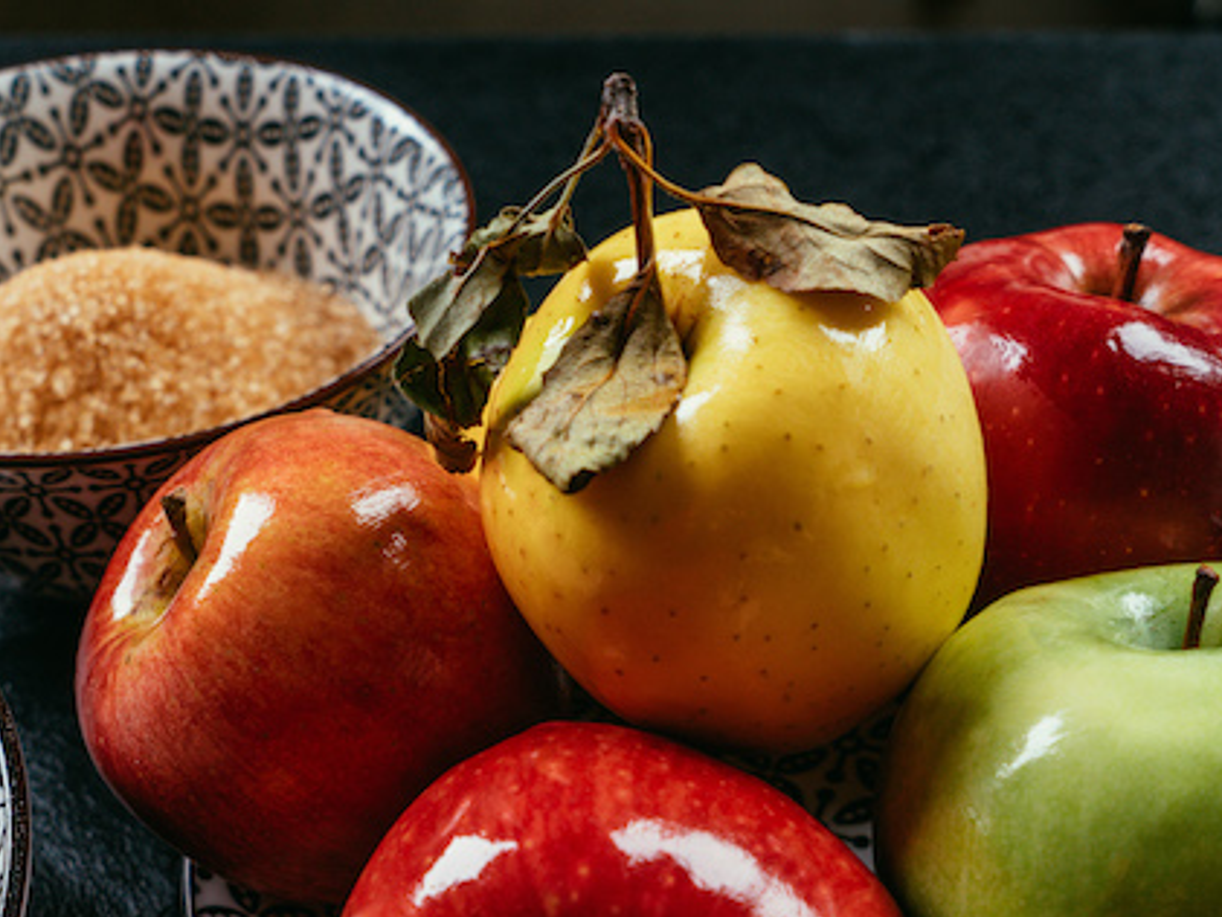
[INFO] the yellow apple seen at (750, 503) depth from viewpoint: 28.2 centimeters
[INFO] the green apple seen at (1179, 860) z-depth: 28.1 centimeters
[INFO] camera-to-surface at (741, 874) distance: 27.9 centimeters
